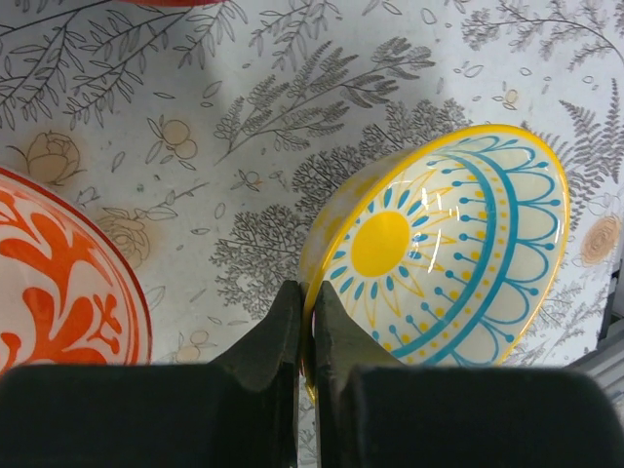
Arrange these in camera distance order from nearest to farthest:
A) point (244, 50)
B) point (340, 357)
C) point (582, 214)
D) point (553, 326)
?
1. point (340, 357)
2. point (244, 50)
3. point (582, 214)
4. point (553, 326)

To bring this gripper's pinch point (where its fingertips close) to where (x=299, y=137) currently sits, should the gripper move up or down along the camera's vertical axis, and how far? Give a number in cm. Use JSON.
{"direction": "up", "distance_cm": 6.2}

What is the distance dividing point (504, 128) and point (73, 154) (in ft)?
0.490

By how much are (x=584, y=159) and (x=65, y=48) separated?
29.1 centimetres

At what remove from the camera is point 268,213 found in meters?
0.193

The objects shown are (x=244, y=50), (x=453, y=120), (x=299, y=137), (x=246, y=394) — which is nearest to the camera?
(x=246, y=394)

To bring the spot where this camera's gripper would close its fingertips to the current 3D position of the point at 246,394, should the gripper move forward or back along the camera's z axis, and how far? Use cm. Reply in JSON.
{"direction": "back", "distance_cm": 10.8}

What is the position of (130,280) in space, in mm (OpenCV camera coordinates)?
(-51, 13, 118)

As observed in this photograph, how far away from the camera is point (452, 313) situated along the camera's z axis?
19.5cm

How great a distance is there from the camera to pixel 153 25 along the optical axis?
0.485 ft

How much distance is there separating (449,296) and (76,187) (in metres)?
0.164

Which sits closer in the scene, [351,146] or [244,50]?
[244,50]

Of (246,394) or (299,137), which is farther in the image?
(299,137)

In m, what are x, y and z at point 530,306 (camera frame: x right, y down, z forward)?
(0.096, 0.032, 0.184)

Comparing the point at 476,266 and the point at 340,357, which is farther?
the point at 476,266

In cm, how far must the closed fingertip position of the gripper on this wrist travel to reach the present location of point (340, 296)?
3.1

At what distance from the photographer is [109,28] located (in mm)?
143

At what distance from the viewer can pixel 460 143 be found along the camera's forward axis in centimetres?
14.3

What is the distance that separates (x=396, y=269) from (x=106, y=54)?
142mm

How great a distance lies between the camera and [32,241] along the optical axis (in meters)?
0.141

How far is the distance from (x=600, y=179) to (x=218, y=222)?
26.0cm

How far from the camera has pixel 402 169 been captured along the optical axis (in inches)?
4.93

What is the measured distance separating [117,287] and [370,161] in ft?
0.420

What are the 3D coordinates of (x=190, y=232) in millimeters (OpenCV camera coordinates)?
(-52, -1, 182)

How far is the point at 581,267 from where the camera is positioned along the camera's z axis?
1.048 ft

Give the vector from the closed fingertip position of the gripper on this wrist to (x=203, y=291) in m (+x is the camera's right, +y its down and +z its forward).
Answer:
(-0.049, 0.006, 0.046)

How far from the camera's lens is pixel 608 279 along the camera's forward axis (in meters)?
0.343
